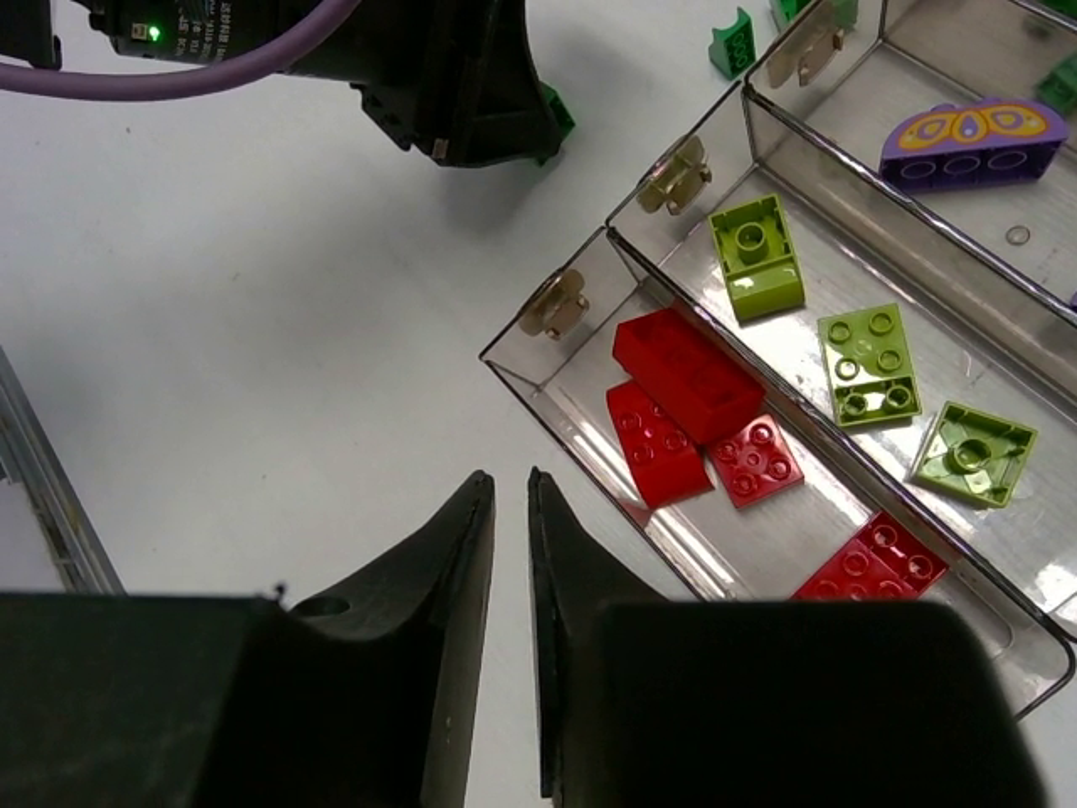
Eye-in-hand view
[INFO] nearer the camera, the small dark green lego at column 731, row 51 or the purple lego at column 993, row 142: the purple lego
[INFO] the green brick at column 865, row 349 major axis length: 4.7 cm
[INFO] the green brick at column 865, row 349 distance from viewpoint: 27.3 cm
